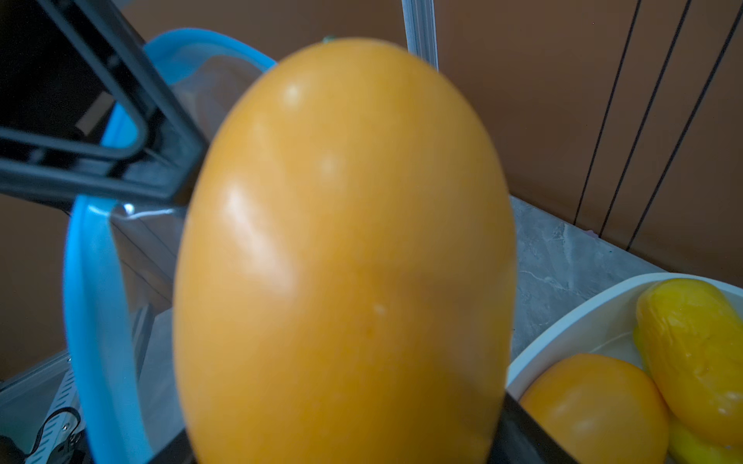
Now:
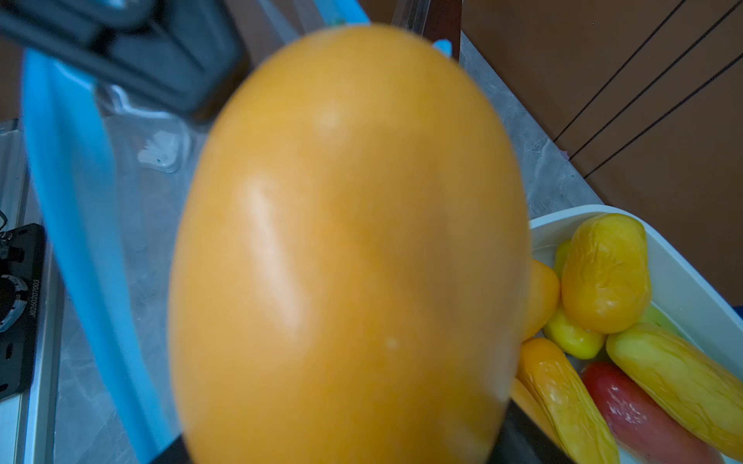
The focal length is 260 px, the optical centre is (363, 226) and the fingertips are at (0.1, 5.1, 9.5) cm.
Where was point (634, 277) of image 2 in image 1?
[737, 351]
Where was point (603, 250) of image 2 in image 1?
[676, 325]
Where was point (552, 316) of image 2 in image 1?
[670, 435]
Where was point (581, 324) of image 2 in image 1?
[715, 439]
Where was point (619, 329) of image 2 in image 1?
out of view
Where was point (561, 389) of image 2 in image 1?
out of view
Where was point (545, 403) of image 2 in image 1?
out of view
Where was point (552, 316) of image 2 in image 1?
[669, 433]
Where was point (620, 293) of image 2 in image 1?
[733, 378]
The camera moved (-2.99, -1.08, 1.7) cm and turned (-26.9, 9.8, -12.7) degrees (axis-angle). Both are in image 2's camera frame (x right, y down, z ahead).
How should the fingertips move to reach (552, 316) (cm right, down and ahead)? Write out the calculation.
Match in image 1: (670, 435)
Lens distortion: small, but non-square pixels can throw off triangulation
Depth by eye ≈ 27.0 cm
Right of the camera ≈ 19.6 cm
Down from the camera ≈ 8.8 cm
Offset = (right, down, depth) − fingertips = (19.6, 8.8, 27.0) − (0.1, 5.1, 9.5) = (19.5, 3.7, 17.5) cm
If I closed now, would that point be between the fingertips? no
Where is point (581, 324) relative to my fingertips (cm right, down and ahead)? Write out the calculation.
Match in image 1: (715, 439)
Lens distortion: small, but non-square pixels can throw off triangulation
Depth by eye ≈ 23.7 cm
Right of the camera ≈ 19.9 cm
Down from the camera ≈ 8.4 cm
Offset = (right, down, depth) − fingertips = (19.9, 8.4, 23.7) − (0.1, 5.1, 9.5) = (19.8, 3.3, 14.2) cm
If I closed now, would that point be between the fingertips? no
